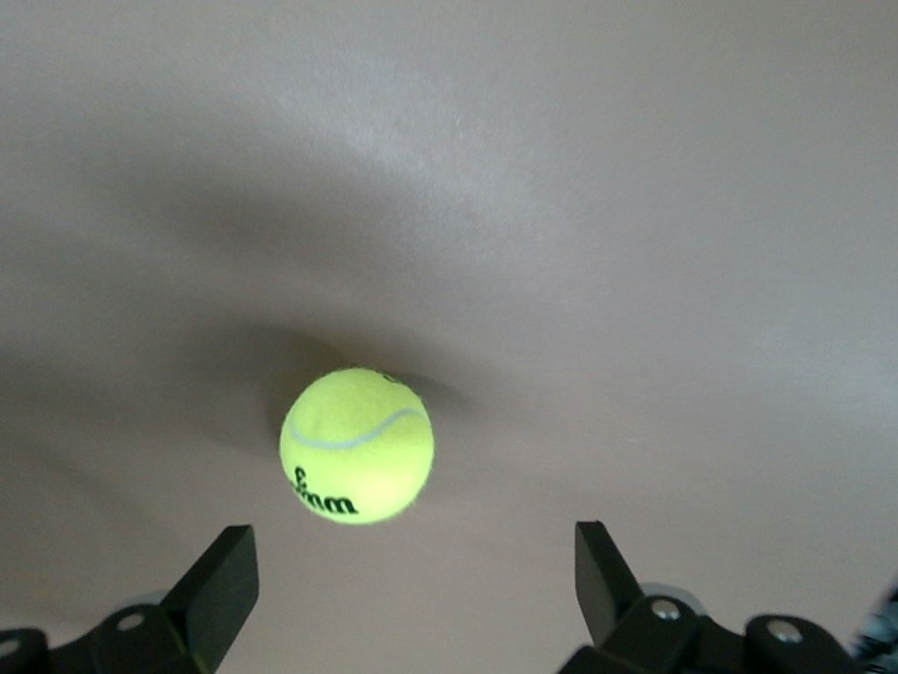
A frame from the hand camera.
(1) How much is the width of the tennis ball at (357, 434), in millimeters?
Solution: 66
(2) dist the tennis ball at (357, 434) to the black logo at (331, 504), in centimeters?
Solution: 3.2
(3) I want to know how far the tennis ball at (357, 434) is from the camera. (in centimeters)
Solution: 22.0
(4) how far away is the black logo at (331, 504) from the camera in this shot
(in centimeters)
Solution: 22.4
